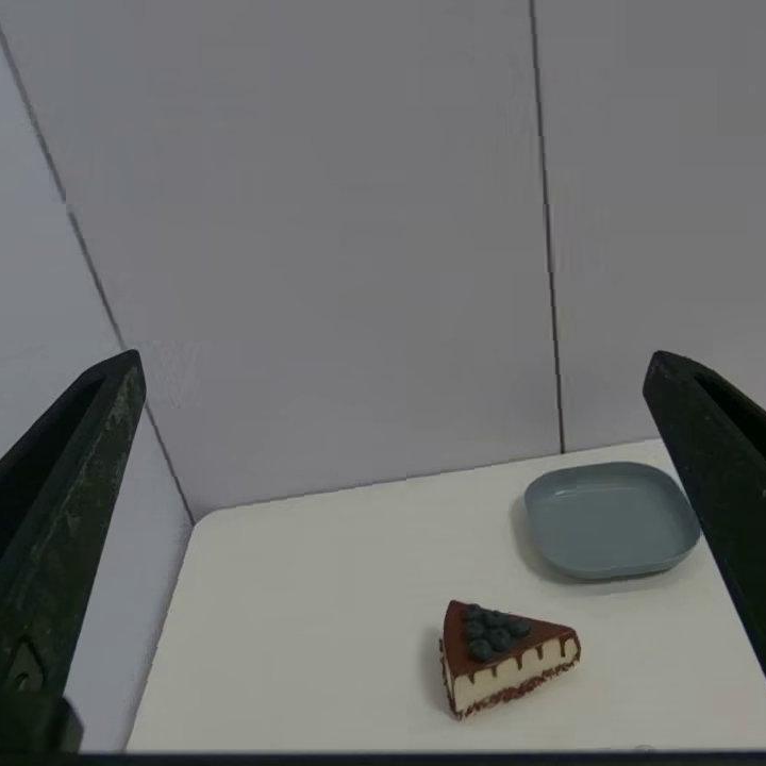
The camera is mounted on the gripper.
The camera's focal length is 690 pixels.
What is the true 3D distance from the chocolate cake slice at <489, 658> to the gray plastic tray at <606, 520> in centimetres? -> approximately 20.5 cm
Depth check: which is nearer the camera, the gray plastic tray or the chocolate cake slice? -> the chocolate cake slice
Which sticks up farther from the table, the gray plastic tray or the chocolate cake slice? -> the chocolate cake slice
